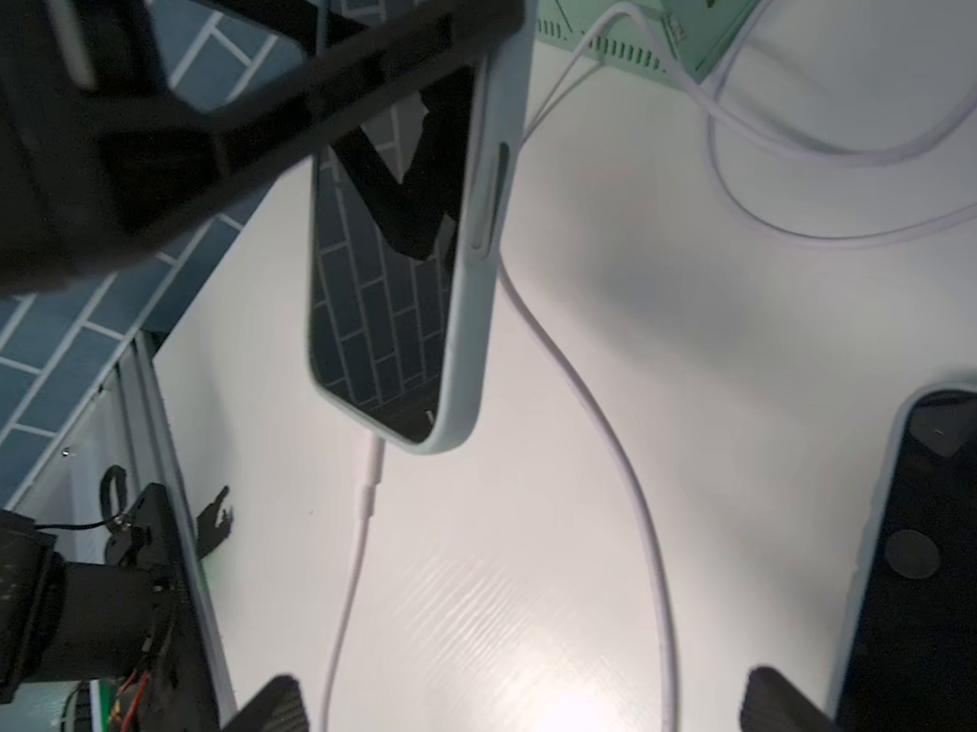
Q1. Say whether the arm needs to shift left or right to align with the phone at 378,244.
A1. Left.

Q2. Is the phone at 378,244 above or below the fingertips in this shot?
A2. Above.

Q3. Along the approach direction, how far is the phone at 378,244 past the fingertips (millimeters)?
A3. 78 millimetres.

